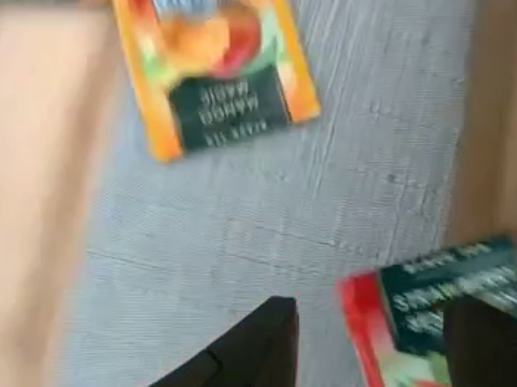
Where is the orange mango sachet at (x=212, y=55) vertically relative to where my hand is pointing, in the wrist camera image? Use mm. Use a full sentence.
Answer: Measured in the wrist cam image, the orange mango sachet at (x=212, y=55)'s vertical distance from the end effector's aim line is 53 mm up.
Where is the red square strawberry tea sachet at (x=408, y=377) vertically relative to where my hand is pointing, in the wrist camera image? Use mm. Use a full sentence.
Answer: Measured in the wrist cam image, the red square strawberry tea sachet at (x=408, y=377)'s vertical distance from the end effector's aim line is 23 mm down.
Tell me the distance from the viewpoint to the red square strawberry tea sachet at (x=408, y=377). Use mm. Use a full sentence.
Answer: Relative to the camera, the red square strawberry tea sachet at (x=408, y=377) sits at a depth of 121 mm.
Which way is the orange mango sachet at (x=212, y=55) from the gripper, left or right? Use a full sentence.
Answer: The orange mango sachet at (x=212, y=55) is positioned to the gripper's left.
